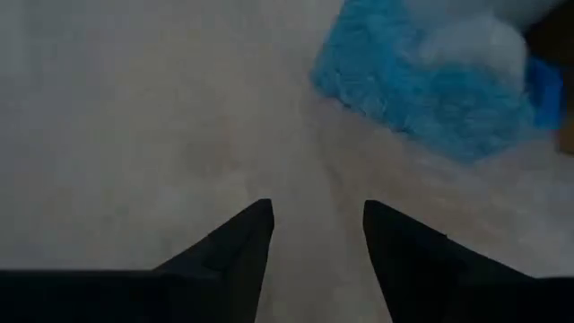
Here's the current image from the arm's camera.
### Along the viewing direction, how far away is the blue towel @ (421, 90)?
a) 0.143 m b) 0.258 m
a) 0.143 m

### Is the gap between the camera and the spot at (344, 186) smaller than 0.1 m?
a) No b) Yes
a) No

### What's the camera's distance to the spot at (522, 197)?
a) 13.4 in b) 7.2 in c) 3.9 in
b) 7.2 in

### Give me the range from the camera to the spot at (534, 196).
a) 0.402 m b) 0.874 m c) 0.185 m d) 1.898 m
c) 0.185 m

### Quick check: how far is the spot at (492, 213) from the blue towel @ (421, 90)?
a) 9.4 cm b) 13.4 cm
a) 9.4 cm

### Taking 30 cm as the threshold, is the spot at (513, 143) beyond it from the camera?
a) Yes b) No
b) No

